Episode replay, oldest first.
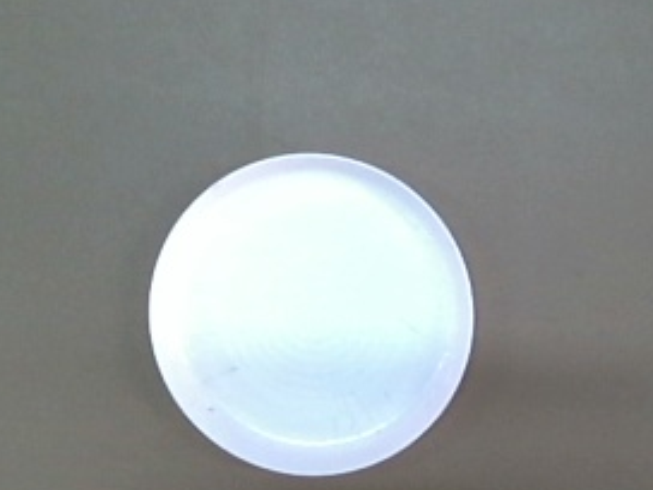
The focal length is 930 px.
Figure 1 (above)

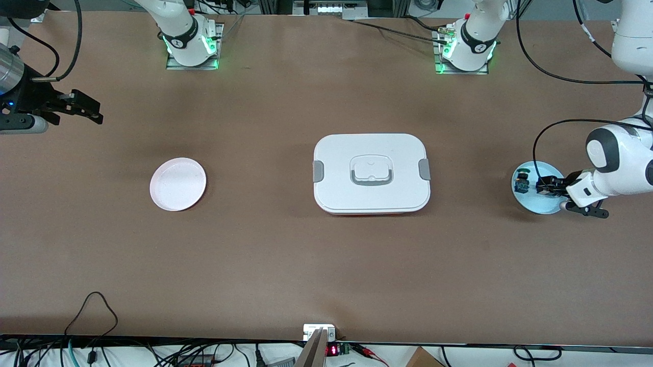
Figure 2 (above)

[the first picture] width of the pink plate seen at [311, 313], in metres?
0.187
